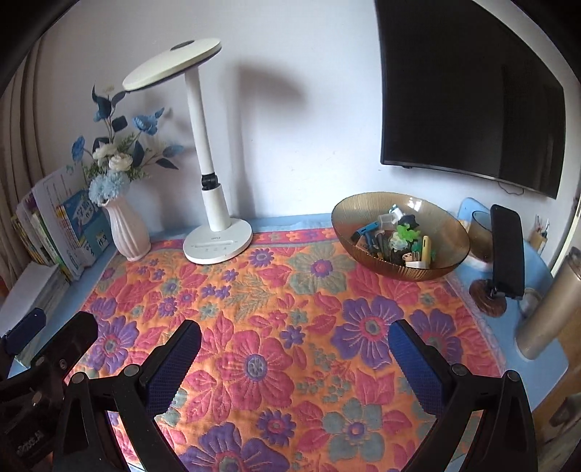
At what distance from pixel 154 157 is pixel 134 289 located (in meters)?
0.29

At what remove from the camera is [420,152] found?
36.9 centimetres

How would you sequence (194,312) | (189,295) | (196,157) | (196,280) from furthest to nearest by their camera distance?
(196,157)
(196,280)
(189,295)
(194,312)

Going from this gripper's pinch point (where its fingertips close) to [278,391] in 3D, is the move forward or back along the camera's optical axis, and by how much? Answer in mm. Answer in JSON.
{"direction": "forward", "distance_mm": 89}

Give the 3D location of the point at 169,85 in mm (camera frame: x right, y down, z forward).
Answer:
(-279, -386, 335)

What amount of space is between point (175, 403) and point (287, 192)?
0.48 m

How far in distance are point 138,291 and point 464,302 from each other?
58.6 centimetres

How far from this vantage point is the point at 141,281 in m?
0.37

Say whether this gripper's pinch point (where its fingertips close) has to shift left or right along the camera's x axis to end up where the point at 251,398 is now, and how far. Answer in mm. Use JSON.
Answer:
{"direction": "left", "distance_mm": 48}

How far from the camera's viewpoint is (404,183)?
1.681ft

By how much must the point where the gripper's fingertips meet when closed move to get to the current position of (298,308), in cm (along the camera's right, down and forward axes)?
(0.7, 3.7, 18.8)

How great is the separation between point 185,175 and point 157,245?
18.2cm

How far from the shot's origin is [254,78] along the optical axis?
35.7cm

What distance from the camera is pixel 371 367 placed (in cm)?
23.2

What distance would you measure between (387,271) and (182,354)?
280mm

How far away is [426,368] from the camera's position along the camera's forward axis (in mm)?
67

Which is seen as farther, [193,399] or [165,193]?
[165,193]

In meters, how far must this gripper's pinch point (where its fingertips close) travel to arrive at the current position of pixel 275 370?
0.15

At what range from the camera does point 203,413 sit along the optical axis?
0.19m

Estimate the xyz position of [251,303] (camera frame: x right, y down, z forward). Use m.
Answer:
(-0.062, 0.070, 0.330)

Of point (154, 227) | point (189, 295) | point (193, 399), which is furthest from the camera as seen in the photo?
point (154, 227)

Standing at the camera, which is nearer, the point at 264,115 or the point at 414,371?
the point at 414,371

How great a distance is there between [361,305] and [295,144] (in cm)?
36.5

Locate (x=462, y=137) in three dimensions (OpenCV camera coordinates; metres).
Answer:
(0.377, -0.265, 0.337)

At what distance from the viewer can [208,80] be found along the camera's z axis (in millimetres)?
346

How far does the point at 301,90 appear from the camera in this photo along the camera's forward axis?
0.38 m

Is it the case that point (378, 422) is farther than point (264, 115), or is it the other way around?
point (264, 115)
